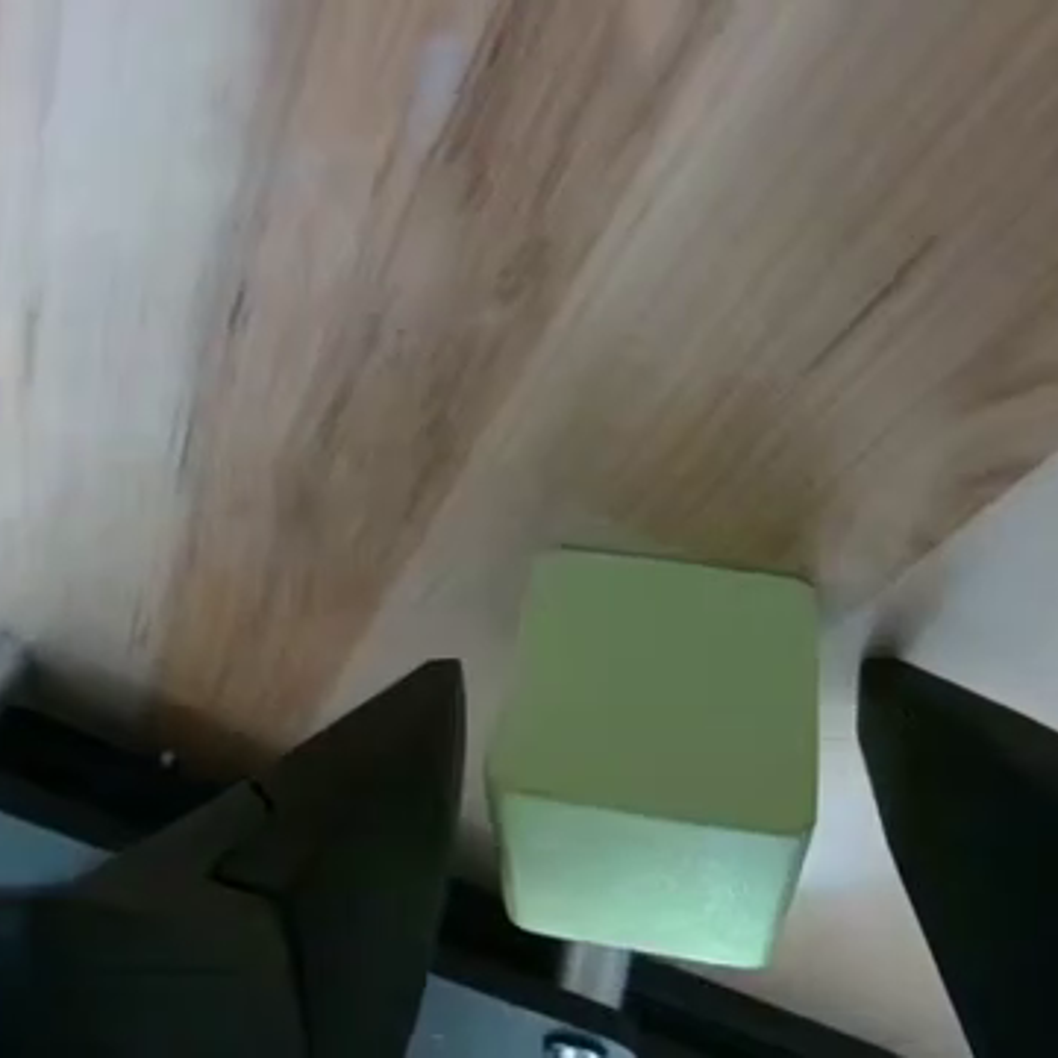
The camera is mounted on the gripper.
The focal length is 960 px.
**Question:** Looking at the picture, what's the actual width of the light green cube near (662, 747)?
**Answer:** 0.029 meters.

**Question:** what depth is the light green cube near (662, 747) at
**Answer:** 0.087 meters.

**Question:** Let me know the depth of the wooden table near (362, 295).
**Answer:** 0.086 meters.

